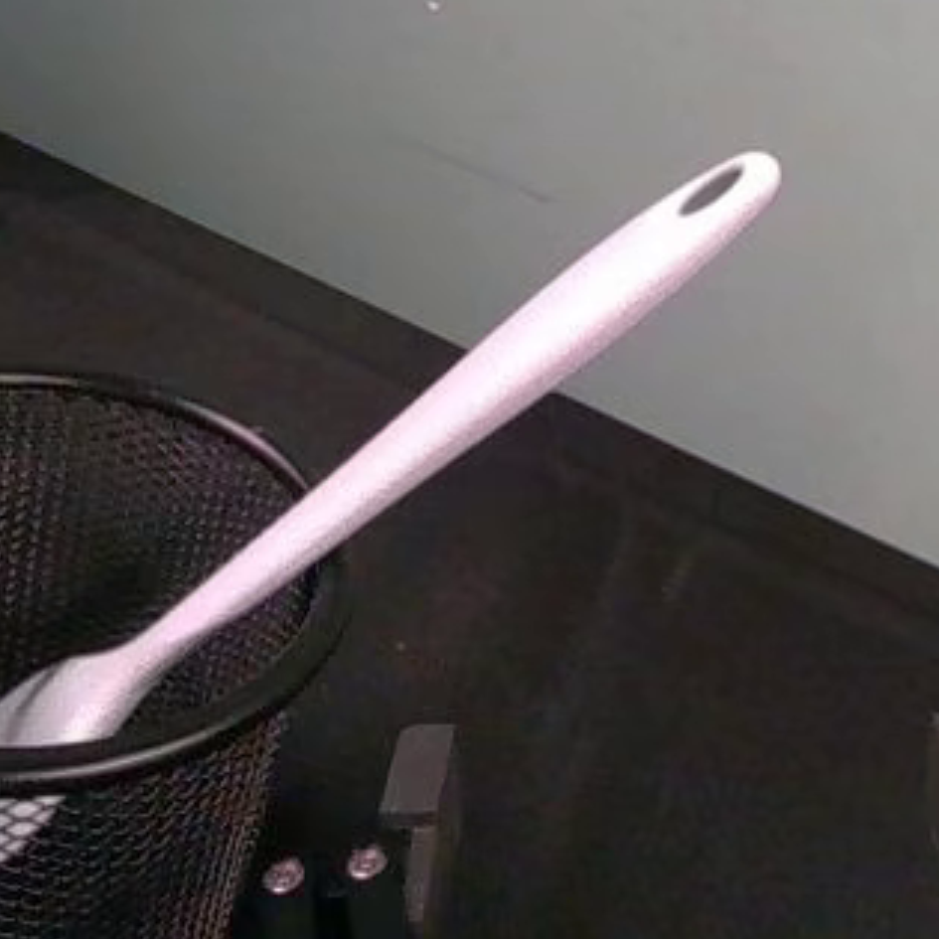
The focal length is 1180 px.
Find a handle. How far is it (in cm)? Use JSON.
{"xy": [663, 248], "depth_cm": 18.2}
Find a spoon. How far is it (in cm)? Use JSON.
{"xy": [87, 696], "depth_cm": 18.9}
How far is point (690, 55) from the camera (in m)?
0.71
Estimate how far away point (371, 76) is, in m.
0.78
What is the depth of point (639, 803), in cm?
31.6
